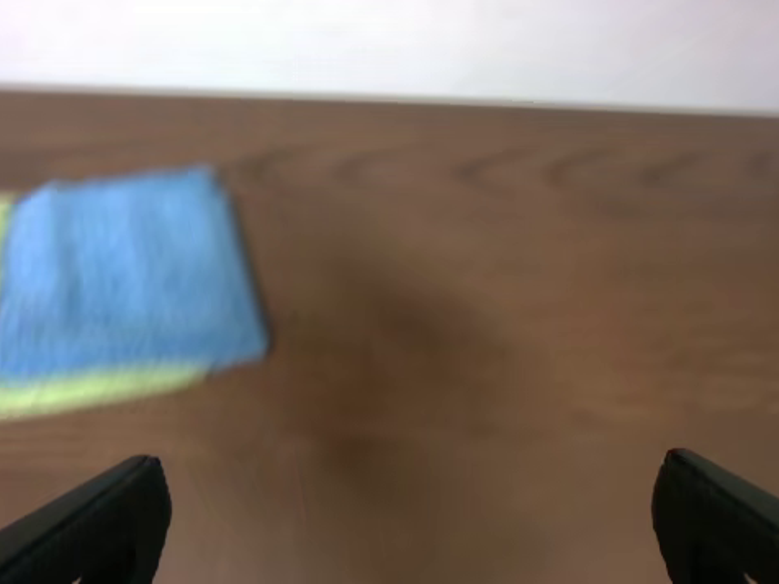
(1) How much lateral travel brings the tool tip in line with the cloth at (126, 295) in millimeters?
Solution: left: 178 mm
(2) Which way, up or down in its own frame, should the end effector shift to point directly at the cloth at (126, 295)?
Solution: down
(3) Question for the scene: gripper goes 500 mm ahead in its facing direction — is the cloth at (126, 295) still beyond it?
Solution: no
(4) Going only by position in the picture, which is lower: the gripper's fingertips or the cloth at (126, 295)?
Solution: the gripper's fingertips
